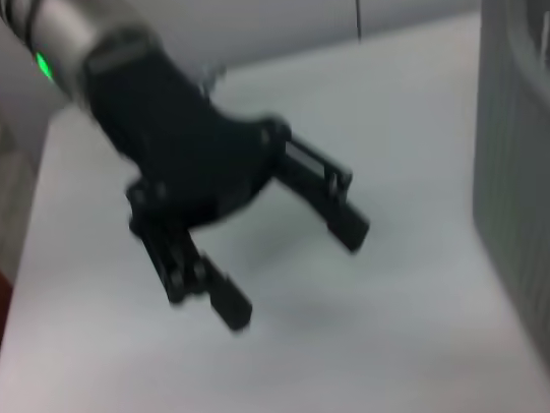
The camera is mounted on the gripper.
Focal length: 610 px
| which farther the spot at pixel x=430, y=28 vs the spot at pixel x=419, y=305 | the spot at pixel x=430, y=28 |
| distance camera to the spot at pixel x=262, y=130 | 288 millimetres |
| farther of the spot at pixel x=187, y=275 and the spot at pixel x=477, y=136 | the spot at pixel x=477, y=136 |
